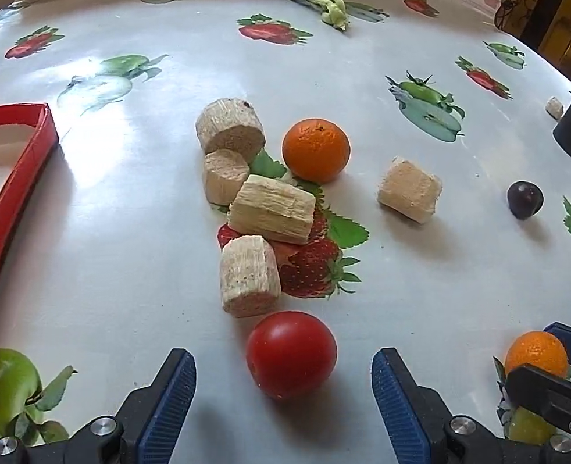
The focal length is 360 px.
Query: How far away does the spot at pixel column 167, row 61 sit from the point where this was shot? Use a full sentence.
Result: The spot at pixel column 167, row 61 is at a depth of 26.4 cm.
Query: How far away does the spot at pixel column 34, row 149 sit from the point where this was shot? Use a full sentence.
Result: The spot at pixel column 34, row 149 is at a depth of 15.3 cm.
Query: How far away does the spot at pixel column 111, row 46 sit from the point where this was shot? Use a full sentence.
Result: The spot at pixel column 111, row 46 is at a depth of 27.9 cm.
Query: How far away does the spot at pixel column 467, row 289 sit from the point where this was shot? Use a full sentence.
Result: The spot at pixel column 467, row 289 is at a depth of 17.3 cm.
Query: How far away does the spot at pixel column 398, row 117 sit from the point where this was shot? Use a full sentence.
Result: The spot at pixel column 398, row 117 is at a depth of 26.0 cm.
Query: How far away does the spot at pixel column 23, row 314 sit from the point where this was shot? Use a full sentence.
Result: The spot at pixel column 23, row 314 is at a depth of 12.6 cm.
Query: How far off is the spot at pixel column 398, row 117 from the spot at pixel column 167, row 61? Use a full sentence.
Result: The spot at pixel column 167, row 61 and the spot at pixel column 398, row 117 are 19.2 cm apart.
